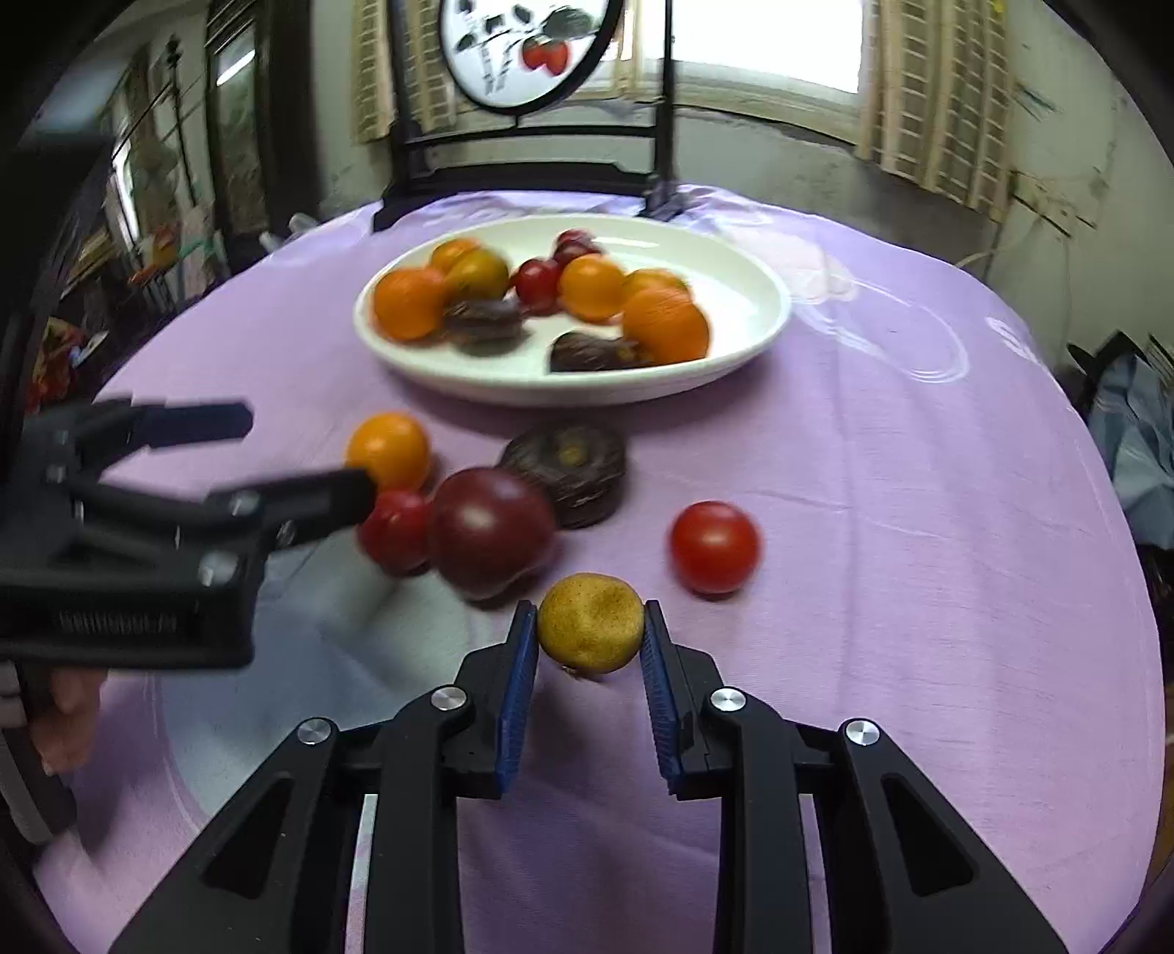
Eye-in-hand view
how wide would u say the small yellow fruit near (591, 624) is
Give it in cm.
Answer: About 2.7 cm
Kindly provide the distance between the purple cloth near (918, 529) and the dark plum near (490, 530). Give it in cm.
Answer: About 17.1 cm
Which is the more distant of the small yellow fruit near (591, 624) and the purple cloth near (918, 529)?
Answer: The purple cloth
